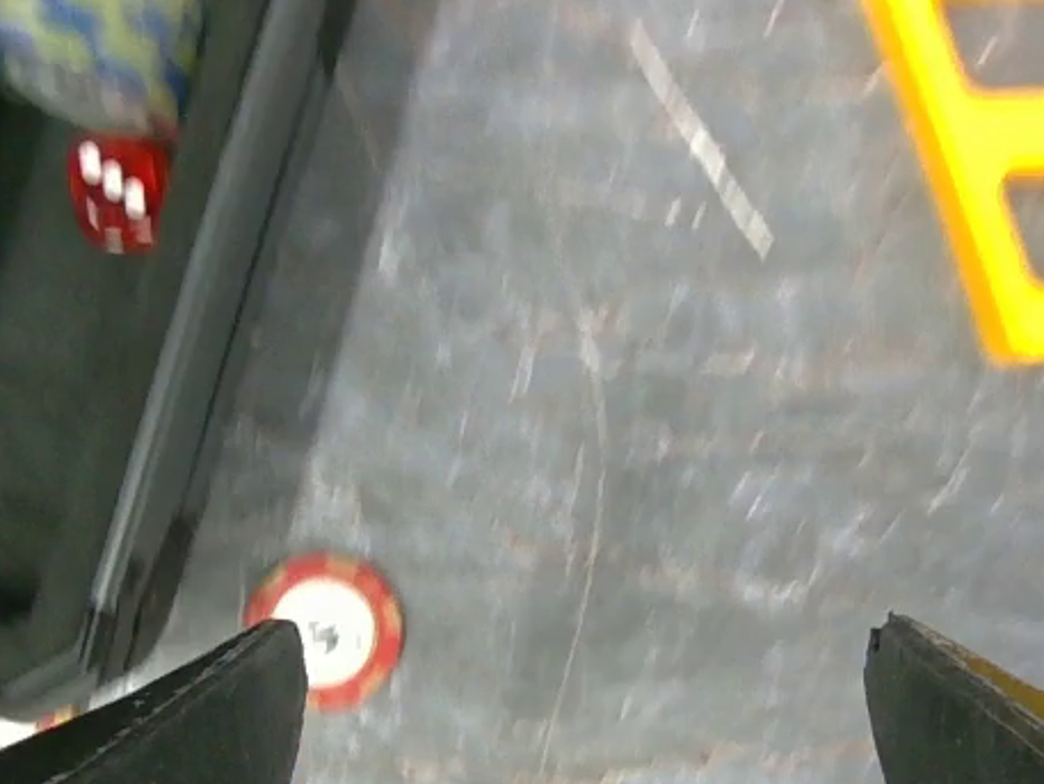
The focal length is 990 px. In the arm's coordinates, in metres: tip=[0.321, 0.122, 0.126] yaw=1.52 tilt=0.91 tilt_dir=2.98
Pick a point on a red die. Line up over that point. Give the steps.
Red die: pixel (117, 168)
Where the gripper would land: (526, 595)
Gap right in the picture ≈ -0.089 m
Gap up in the picture ≈ 0.091 m
Picture right, in the arm's axes = (cos(yaw), sin(yaw)) = (cos(1.52), sin(1.52)) = (0.051, 0.999)
Picture up, in the arm's axes = (-sin(yaw), cos(yaw)) = (-0.999, 0.051)
Move = gap right · picture right + gap up · picture up = -0.089 · (0.051, 0.999) + 0.091 · (-0.999, 0.051) = (-0.095, -0.084) m
New position = tip + move = (0.321, 0.122) + (-0.095, -0.084) = (0.226, 0.038) m
Distance to move = √((-0.095)² + (-0.084)²) = 0.127 m
Lined up before the move (within 0.02 m)? 0.127 ≥ 0.02, so no
